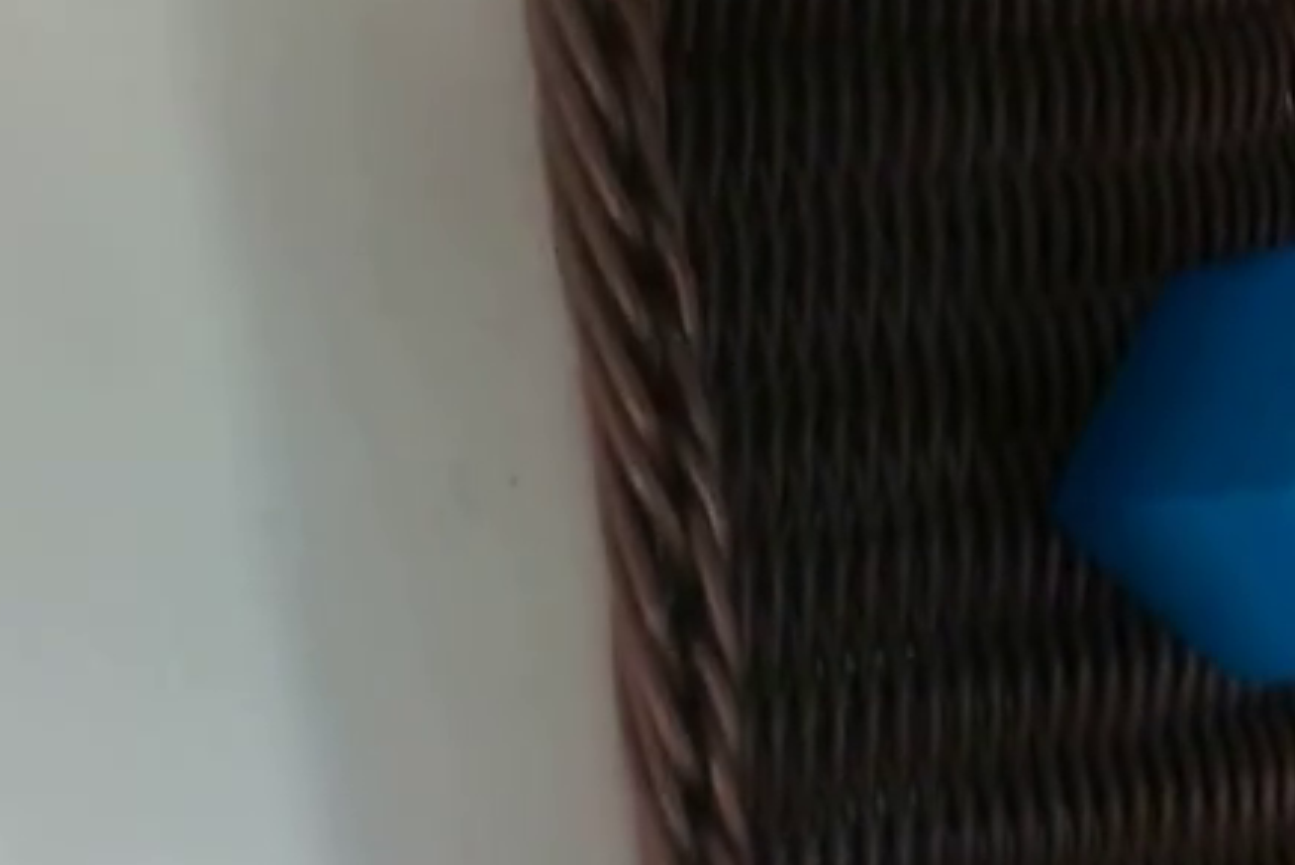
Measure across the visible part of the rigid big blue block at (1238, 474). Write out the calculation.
Real span ≈ 6.5 cm
Opposite edges: (1238, 263), (1238, 673)
Span in the image = 673 - 263 = 410 px
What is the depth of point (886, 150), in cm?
29.4
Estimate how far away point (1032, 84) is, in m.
0.302
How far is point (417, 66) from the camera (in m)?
0.279
